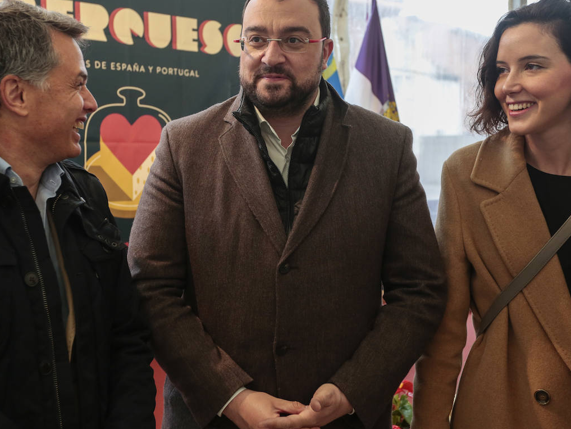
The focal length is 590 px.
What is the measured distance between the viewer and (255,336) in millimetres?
1522

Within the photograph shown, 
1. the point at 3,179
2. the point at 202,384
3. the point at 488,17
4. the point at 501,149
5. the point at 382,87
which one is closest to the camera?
the point at 3,179

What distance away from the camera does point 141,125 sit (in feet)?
9.95

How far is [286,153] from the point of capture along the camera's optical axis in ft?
5.46

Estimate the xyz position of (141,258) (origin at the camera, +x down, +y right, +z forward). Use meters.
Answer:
(0.12, -0.38, 1.53)

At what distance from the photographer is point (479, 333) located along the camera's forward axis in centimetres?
166

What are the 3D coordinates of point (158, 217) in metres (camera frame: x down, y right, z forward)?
(0.01, -0.33, 1.54)

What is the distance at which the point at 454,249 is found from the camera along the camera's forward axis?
164cm

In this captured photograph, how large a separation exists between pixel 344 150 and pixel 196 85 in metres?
1.77

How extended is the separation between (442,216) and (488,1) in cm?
423

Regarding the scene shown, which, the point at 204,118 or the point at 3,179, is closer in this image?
the point at 3,179

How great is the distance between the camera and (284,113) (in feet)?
5.42

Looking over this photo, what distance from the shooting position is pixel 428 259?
158 centimetres

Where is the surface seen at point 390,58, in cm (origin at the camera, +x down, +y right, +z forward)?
(-121, 82, 461)

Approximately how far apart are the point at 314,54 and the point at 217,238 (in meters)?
0.58

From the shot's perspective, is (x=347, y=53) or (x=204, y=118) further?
(x=347, y=53)

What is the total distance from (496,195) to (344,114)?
476 mm

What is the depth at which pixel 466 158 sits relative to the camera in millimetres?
1731

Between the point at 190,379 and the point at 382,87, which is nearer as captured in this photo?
the point at 190,379

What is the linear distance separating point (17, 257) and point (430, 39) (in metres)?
4.30

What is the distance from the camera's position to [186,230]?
1.56m

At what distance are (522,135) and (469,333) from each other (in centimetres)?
269

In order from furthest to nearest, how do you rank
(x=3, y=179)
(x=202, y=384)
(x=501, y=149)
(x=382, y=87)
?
(x=382, y=87)
(x=501, y=149)
(x=202, y=384)
(x=3, y=179)
